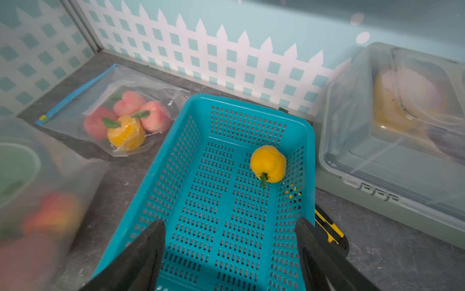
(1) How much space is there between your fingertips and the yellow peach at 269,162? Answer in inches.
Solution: 10
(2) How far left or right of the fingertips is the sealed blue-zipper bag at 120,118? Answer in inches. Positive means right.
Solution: -10
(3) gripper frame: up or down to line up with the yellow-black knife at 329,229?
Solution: down
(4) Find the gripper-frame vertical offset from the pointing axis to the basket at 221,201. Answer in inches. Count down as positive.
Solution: 7
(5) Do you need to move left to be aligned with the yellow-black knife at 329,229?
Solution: no
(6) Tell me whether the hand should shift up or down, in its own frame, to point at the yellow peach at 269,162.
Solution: down
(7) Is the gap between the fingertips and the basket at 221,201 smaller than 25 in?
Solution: yes
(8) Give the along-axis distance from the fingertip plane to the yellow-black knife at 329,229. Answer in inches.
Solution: 6
